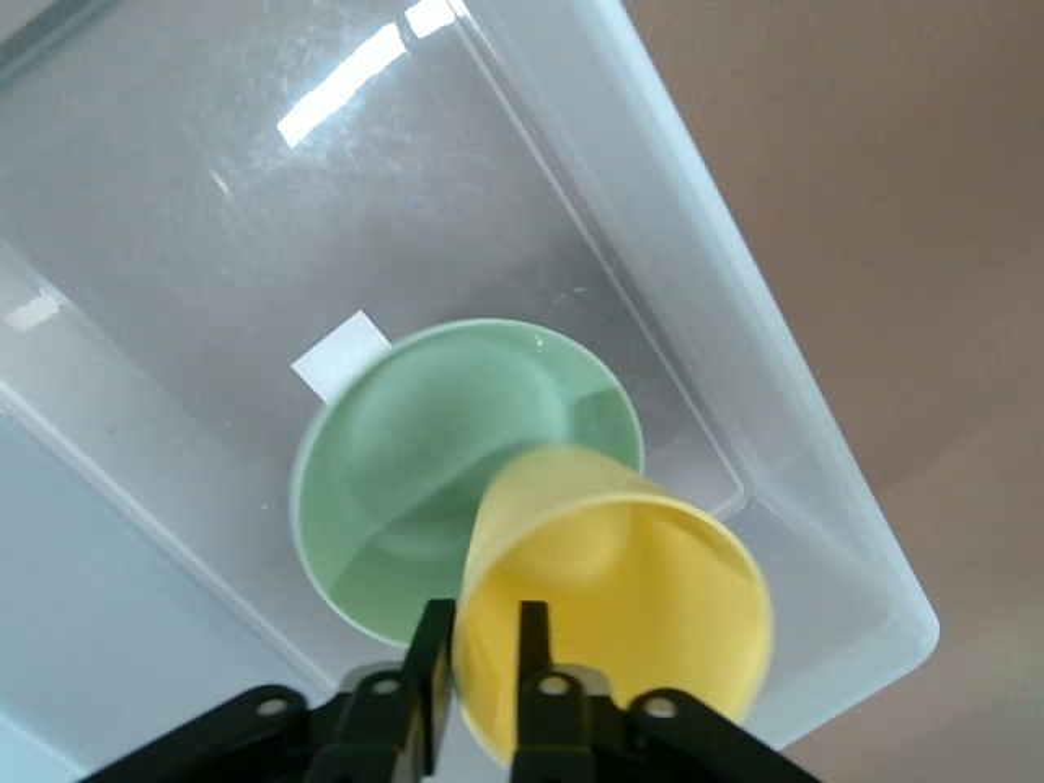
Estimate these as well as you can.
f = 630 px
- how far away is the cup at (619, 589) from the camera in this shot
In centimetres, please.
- 22.2 centimetres.
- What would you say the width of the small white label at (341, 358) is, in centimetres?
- 1.8 centimetres.
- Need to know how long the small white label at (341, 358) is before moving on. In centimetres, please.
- 3.5 centimetres.
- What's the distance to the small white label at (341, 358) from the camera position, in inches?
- 9.5 inches.
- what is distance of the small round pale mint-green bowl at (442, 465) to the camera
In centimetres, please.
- 25.4 centimetres.
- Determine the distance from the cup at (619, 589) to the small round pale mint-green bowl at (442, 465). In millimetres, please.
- 84 millimetres.
